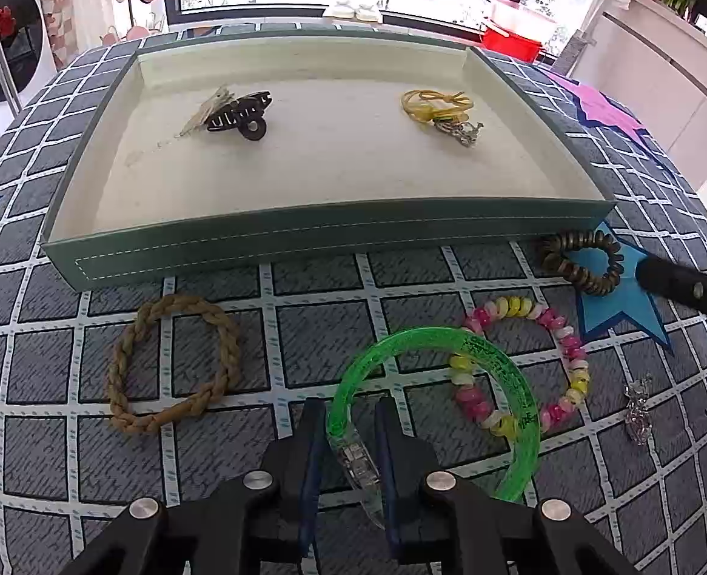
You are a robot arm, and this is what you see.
Q1. Ranking the charm near column 438, row 108 and the teal tray near column 323, row 247 by distance from the camera, which comes out farther?
Options: the charm | the teal tray
A1. the charm

Q2. Determine whether the point at column 448, row 32 is located at a distance greater than 30 inches from the camera.
Options: No | Yes
A2. Yes

Q3. What is the distance between the camera and the point at column 388, row 5?
Options: 10.6 inches | 19.0 inches | 60.7 inches | 33.9 inches
A3. 60.7 inches

Q4. Looking at this photo, is the point at column 536, row 472 or the point at column 642, row 151 farther from where the picture was taken?
Options: the point at column 536, row 472 | the point at column 642, row 151
A4. the point at column 642, row 151

Q5. So how far away from us is the point at column 228, row 261 in this picture?
Options: 13.1 inches | 5.9 inches | 3.9 inches | 8.8 inches
A5. 5.9 inches

Q6. How far would I have to move to get from the teal tray near column 323, row 247 to the charm near column 438, row 108 in a straight line?
Options: 8.3 inches | 17.0 inches | 5.8 inches | 11.8 inches
A6. 5.8 inches

